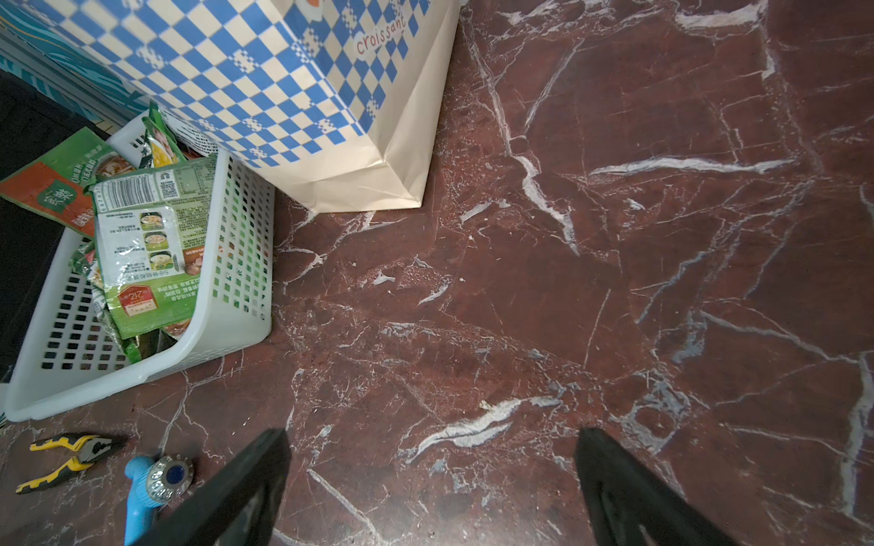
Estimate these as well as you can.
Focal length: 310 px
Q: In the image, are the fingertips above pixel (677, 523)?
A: yes
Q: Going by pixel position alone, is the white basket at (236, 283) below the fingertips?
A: no
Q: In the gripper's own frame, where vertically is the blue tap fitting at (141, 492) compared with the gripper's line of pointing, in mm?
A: 218 down
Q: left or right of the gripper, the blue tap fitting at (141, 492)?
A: left
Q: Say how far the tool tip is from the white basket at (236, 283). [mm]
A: 278
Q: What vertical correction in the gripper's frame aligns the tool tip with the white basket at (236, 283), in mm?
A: 57 down
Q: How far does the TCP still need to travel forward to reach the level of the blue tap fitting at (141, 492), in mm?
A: 106
